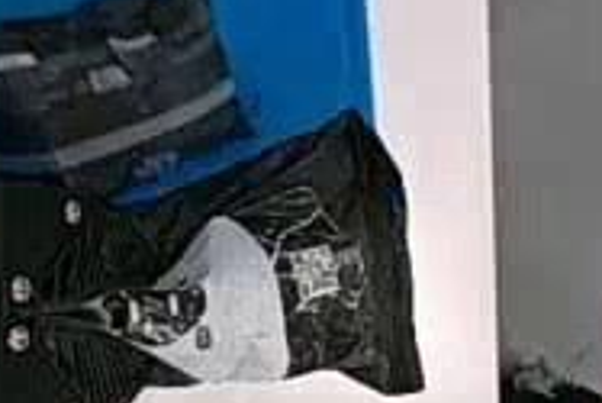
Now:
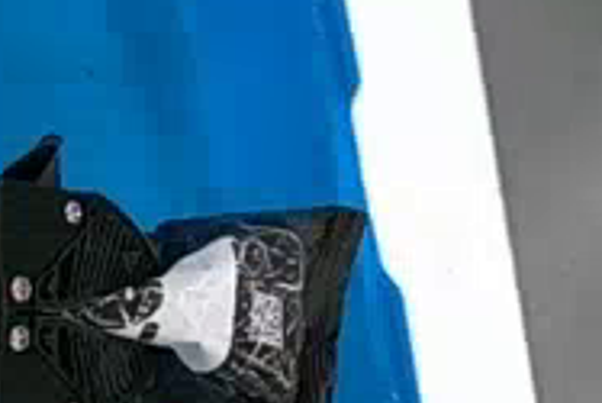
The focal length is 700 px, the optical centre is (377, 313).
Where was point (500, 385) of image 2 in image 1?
[457, 118]
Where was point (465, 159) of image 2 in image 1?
out of view
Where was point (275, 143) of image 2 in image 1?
out of view
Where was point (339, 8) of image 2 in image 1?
out of view
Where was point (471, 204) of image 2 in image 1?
out of view
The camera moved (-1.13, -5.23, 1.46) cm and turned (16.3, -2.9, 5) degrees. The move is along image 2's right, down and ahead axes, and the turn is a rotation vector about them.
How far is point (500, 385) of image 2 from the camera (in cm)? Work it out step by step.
In image 1: (457, 118)
Lens distortion: small
Corrected for the turn = (457, 118) rotated by (-16.3, 2.9, -5) degrees = (481, 314)
Parallax in y = 314 - 385 = -71 px
Pixels from centre = 314 - 313 = 1 px
Depth = (focal length × move down - pixels from centre × move ahead) / parallax = (700 × (-5.23) - 1 × 1.46) / (-71) = (-3661 - 1.46) / (-71) = -3662.46 / (-71) = 51.6 cm
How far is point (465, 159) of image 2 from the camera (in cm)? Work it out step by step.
In image 1: out of view, so can't triangulate
Depth ≈ 45.5 cm
